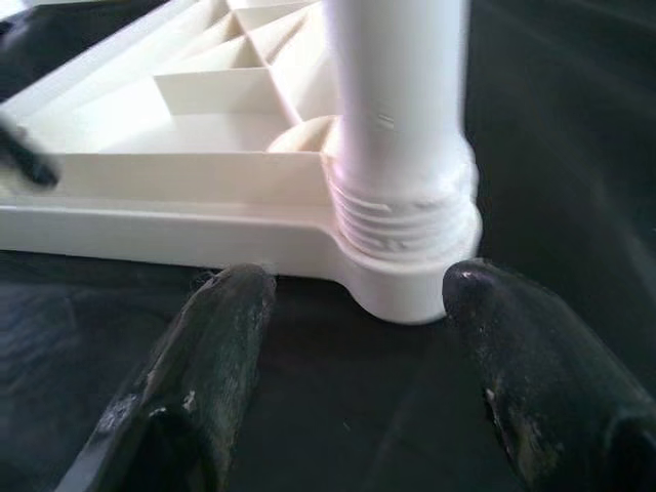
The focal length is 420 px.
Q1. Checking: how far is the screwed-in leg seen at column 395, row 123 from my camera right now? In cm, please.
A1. 11.5 cm

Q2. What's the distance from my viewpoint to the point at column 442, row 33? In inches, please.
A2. 4.0 in

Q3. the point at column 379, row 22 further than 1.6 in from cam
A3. Yes

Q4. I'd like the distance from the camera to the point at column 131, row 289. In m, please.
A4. 0.209 m

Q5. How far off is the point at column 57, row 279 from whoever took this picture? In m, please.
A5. 0.221 m

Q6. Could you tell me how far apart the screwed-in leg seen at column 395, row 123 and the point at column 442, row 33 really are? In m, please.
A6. 0.025 m

